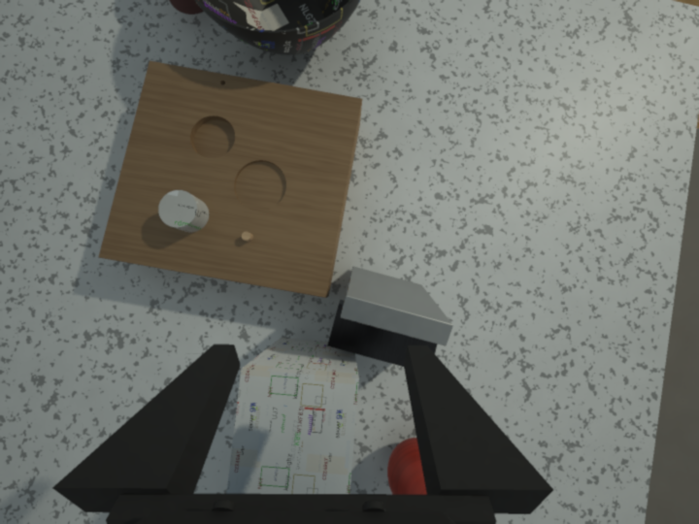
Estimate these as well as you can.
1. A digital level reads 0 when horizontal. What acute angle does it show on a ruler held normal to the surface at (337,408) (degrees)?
90°.
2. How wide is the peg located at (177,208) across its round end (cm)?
3.1 cm.
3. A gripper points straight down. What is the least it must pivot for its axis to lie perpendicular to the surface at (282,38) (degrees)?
76°.
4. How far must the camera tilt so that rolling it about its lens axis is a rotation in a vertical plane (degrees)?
85°.
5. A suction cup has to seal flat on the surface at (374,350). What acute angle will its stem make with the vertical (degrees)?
0°.
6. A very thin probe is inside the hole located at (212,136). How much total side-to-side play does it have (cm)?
4.1 cm.
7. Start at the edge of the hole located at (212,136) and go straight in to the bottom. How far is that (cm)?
0.7 cm.
